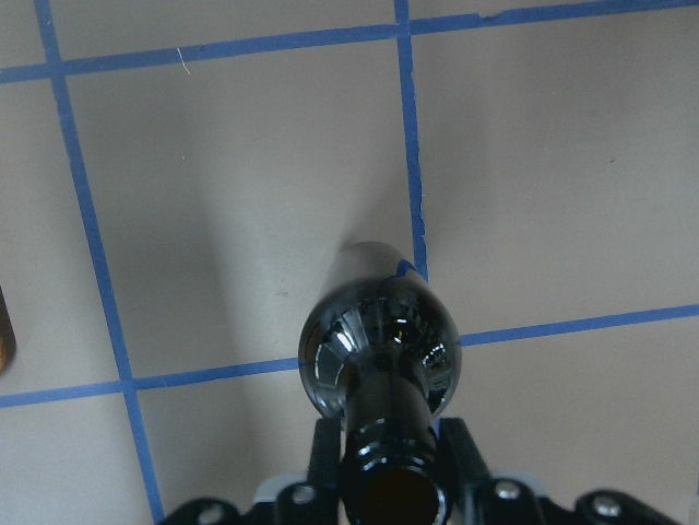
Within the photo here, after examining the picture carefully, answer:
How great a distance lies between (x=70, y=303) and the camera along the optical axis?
1.251ft

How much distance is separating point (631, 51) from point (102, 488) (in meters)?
0.538

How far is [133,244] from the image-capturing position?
0.374 meters

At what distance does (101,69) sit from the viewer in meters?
0.345

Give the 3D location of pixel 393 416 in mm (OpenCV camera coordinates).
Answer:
(11, 44, 143)

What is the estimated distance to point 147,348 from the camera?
39.4 cm

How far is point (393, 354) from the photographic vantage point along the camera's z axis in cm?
19.4

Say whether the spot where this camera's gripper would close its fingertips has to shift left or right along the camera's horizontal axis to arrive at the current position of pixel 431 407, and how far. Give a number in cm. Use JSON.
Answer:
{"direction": "right", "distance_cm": 2.0}

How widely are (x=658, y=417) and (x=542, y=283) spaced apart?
0.168m

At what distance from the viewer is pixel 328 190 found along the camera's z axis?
1.226 ft

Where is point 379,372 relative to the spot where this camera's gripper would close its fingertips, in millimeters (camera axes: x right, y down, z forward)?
(-2, -20, 19)

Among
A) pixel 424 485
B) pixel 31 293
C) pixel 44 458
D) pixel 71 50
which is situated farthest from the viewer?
pixel 44 458

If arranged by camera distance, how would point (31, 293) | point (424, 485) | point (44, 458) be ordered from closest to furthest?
point (424, 485) → point (31, 293) → point (44, 458)

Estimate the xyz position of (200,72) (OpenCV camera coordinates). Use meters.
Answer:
(-0.108, -0.129, 0.349)

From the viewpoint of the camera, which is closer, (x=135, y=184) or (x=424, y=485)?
(x=424, y=485)

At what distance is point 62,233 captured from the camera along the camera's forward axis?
14.52 inches

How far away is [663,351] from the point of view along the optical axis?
42.2 centimetres

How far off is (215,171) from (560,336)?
0.301 meters

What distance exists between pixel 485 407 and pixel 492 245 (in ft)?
0.456

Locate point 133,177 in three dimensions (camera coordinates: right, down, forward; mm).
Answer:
(-160, -59, 363)

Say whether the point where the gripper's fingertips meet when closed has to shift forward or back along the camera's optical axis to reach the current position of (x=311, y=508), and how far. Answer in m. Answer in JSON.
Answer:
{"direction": "back", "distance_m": 0.052}

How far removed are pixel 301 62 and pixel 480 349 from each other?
25.9 centimetres

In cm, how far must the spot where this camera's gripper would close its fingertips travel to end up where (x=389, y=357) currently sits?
3.9

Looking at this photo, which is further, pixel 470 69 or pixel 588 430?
pixel 588 430

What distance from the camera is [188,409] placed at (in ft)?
1.337

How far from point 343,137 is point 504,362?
223 mm

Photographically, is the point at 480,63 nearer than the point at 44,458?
Yes
